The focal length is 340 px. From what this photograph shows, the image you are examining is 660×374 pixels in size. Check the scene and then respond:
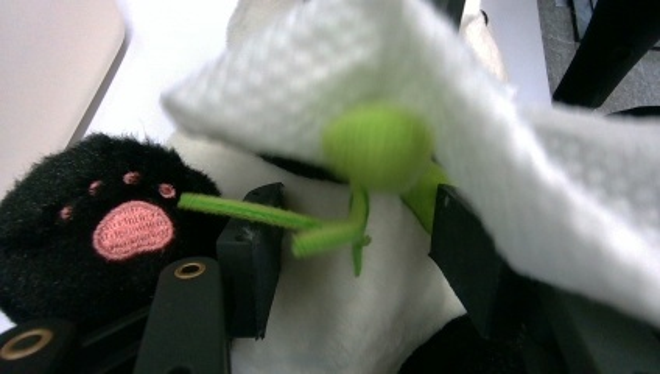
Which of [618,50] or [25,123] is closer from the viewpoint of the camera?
[25,123]

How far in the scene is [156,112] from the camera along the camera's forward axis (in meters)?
0.233

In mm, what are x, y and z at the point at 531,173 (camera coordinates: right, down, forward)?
(31, -2, 51)

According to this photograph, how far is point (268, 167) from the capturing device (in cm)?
11.4

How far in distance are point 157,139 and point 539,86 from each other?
0.874ft

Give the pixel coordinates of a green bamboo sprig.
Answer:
[372,147]

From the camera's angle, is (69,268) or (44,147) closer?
(69,268)

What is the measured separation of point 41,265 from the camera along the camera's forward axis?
0.064 metres

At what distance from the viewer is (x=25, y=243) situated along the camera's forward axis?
65 mm

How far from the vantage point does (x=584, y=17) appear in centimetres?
108.0

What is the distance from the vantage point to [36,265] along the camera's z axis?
2.53 inches

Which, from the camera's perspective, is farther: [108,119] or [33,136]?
[108,119]

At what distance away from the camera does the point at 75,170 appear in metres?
0.069

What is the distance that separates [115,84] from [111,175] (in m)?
0.213

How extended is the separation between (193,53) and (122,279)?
225 mm

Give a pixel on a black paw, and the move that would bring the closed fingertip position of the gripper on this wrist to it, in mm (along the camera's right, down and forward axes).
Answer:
(86, 226), offset (-61, 2, -42)

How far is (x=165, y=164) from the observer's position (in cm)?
8.0

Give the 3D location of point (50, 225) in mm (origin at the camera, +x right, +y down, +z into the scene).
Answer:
(-55, 8, 66)

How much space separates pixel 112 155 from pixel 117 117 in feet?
0.628
